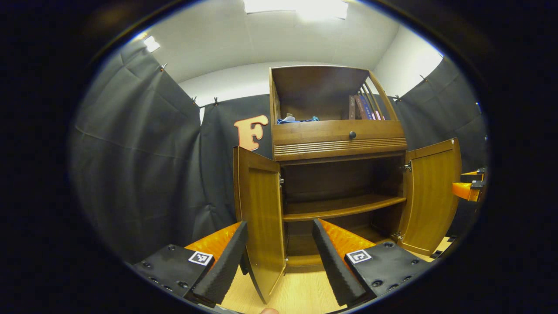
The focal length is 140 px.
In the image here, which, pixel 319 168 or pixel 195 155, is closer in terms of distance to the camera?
pixel 319 168

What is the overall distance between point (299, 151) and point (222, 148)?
0.807m

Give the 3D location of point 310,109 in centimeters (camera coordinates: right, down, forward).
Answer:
(23.7, -41.3, 95.6)

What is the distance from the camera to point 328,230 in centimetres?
11.6

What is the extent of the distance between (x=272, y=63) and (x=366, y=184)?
96.79 inches

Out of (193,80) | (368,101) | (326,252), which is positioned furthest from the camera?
(193,80)

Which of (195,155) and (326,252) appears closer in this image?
(326,252)

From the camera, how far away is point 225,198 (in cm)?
102.1

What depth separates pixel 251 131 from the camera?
1061mm

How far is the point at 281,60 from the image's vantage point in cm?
193.7

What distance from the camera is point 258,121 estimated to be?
42.39 inches

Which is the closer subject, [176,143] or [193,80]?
[176,143]

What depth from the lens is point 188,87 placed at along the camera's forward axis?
175.5cm

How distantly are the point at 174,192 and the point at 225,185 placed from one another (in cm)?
43.7

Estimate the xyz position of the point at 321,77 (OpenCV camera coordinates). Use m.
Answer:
(0.272, -0.586, 0.726)

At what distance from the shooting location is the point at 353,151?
434 millimetres

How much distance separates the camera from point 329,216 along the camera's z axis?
0.442m

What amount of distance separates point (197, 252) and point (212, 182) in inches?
41.51

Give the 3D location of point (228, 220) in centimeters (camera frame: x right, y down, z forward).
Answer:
(-41.1, 57.5, 98.1)

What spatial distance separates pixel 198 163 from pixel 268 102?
2.707 ft

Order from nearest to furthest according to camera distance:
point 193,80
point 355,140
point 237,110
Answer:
1. point 355,140
2. point 237,110
3. point 193,80

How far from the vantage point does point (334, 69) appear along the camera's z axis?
0.635 meters

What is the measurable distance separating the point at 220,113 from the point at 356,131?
3.726ft
